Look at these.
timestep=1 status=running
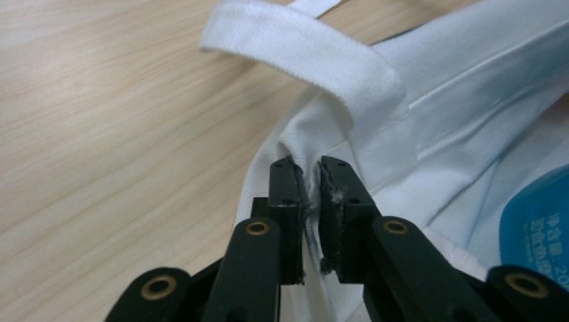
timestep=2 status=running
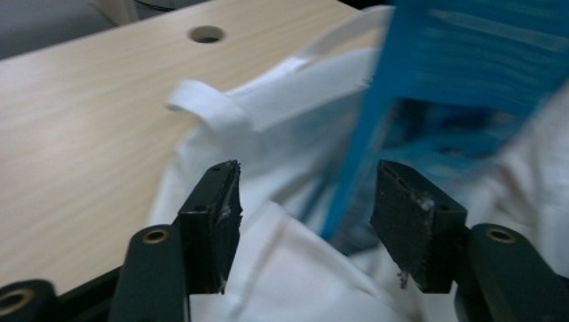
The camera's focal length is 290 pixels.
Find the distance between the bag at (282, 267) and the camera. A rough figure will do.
Close to 21 cm.
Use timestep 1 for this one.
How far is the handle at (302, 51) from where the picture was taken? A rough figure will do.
10 cm or so.
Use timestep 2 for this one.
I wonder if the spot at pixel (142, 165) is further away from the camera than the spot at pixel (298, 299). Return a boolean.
true
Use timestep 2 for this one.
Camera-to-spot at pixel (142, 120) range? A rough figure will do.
I'd estimate 29 cm.
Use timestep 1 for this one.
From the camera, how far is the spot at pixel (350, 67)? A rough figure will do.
10 cm, roughly.
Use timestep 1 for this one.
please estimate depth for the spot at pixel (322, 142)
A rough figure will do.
I'd say 12 cm.
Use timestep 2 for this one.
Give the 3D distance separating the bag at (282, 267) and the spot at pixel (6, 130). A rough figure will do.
About 27 cm apart.
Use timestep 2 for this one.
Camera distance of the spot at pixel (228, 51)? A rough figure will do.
39 cm or so.
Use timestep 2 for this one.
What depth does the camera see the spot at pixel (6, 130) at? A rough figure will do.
26 cm, roughly.
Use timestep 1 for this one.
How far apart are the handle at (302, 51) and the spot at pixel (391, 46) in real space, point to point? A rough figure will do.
My estimate is 6 cm.
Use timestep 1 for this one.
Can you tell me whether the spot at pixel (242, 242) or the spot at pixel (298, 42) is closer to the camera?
The spot at pixel (242, 242) is the nearer one.
